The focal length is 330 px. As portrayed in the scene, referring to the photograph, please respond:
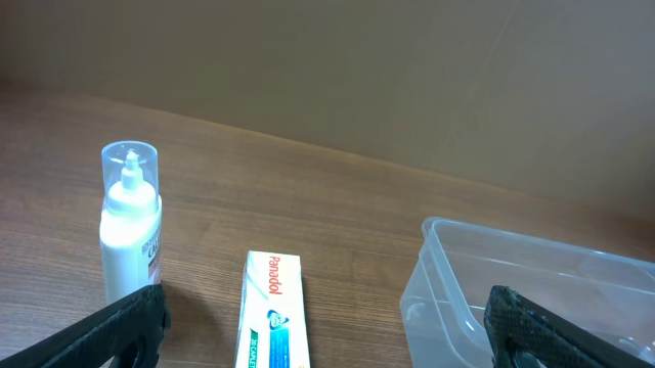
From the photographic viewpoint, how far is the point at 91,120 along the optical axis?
1.615 ft

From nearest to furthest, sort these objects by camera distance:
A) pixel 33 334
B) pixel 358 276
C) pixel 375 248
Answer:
pixel 33 334 → pixel 358 276 → pixel 375 248

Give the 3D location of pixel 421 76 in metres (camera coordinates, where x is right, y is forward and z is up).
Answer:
(0.154, 0.552, 0.182)

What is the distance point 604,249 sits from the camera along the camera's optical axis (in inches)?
22.00

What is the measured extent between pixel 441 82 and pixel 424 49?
0.064 metres

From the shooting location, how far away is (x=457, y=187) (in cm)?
62.1

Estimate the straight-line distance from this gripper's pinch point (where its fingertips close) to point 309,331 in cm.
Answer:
21.0

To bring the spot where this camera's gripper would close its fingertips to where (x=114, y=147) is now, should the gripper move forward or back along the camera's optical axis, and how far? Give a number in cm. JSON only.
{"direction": "forward", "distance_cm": 10.6}

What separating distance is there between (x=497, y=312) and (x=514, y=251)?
0.851 feet

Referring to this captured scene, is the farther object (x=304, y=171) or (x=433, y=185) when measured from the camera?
(x=433, y=185)

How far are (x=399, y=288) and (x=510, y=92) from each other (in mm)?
418

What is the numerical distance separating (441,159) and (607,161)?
33.0 centimetres

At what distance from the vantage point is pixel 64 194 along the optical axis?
1.139 ft

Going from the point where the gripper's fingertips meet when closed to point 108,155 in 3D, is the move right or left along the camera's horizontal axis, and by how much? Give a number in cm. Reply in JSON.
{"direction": "left", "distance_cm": 12.9}

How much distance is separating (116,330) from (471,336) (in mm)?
197

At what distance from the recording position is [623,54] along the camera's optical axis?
538 millimetres

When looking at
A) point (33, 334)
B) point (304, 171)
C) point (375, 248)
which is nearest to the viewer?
point (33, 334)

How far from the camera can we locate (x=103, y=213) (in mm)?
202

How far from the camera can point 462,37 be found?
1.709ft

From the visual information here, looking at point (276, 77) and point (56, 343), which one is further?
point (276, 77)

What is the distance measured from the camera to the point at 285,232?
388 millimetres

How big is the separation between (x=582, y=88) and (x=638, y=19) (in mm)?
113

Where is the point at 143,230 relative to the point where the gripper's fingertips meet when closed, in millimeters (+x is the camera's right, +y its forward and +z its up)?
(-113, 108, 6)

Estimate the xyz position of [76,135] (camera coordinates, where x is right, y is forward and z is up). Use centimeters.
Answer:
(-34.3, 44.7, 6.8)

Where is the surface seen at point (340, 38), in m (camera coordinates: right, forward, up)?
(0.018, 0.520, 0.231)

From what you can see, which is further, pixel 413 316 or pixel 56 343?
pixel 413 316

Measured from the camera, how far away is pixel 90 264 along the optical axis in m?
0.285
